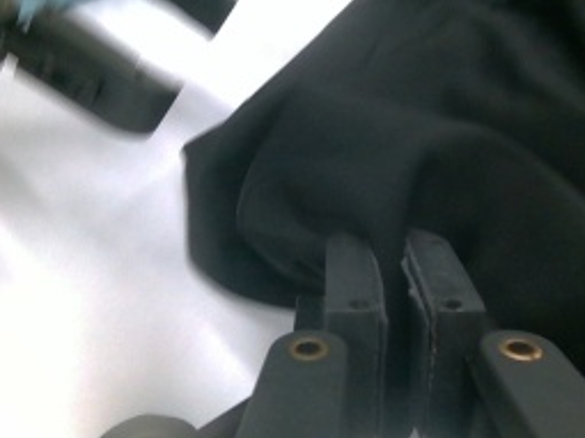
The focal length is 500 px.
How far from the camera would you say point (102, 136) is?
0.23 meters

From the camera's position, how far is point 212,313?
0.555 ft

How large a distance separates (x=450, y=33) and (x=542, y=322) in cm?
17.0

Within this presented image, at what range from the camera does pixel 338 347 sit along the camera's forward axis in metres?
0.07

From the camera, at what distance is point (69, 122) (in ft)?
0.78

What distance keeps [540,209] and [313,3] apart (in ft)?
0.69

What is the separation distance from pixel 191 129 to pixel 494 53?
0.14 meters

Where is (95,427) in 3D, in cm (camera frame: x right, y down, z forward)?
(-5.8, 6.2, 15.0)

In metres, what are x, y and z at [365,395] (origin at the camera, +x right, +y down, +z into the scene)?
(0.011, 0.026, 0.073)

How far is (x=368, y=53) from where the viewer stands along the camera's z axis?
0.803 ft

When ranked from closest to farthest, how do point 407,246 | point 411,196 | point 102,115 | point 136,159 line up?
point 407,246 → point 411,196 → point 102,115 → point 136,159

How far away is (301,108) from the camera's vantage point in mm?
155

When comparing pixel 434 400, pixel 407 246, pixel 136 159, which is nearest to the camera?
pixel 434 400

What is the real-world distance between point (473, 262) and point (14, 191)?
0.18m

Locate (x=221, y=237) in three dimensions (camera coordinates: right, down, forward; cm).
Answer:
(-2.2, 0.6, 15.9)

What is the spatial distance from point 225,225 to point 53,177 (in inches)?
3.90

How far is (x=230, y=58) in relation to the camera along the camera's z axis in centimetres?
26.1

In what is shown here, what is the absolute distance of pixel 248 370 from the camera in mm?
155

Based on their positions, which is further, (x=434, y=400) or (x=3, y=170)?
(x=3, y=170)

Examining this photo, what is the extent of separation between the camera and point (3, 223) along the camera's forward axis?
20.3 centimetres

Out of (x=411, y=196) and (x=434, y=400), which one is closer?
(x=434, y=400)
